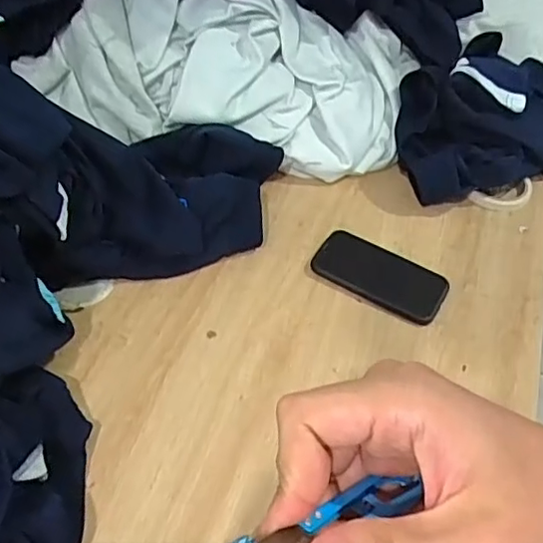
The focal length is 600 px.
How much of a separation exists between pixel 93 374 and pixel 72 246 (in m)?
0.146

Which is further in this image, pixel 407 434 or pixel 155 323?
pixel 155 323

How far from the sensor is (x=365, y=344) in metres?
0.645

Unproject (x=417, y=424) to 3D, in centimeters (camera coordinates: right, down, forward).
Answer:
(5.3, 5.5, 21.6)

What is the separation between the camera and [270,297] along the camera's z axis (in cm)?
67.9

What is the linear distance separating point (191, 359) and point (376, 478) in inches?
15.24

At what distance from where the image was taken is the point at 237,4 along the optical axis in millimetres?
794

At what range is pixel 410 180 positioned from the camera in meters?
0.819

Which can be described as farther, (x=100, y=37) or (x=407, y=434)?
(x=100, y=37)

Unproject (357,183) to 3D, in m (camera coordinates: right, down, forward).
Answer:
(0.116, -0.119, 0.815)

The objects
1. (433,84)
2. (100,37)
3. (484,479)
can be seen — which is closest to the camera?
(484,479)

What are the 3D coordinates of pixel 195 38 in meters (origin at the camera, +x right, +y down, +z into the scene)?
(-0.100, -0.310, 0.801)

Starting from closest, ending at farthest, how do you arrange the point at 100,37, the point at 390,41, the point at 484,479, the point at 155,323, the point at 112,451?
the point at 484,479, the point at 112,451, the point at 155,323, the point at 100,37, the point at 390,41

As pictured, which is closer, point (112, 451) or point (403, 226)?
point (112, 451)

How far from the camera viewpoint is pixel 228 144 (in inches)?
29.69

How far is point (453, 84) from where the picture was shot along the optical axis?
32.74 inches

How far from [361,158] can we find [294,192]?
10.8 cm

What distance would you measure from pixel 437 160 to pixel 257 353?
1.266 ft

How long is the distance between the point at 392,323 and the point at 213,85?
377 millimetres

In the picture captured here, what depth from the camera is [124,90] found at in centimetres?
76.8

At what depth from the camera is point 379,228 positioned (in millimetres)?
766

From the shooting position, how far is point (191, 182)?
0.740 meters

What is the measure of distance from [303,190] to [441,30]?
15.13 inches
